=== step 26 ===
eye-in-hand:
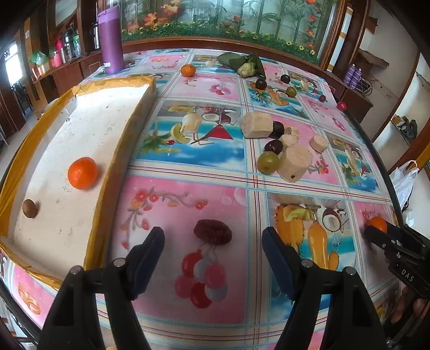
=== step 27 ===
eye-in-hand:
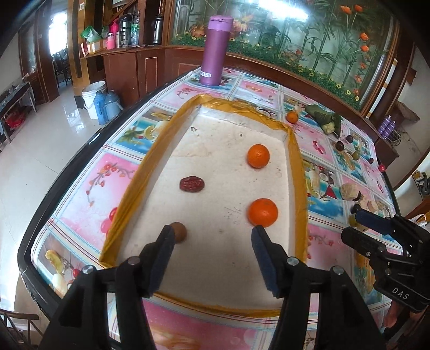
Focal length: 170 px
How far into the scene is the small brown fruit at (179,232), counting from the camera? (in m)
About 0.153 m from the camera.
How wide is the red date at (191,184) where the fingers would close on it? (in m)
0.020 m, roughly.
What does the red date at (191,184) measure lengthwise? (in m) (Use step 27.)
Somewhere around 0.031 m.
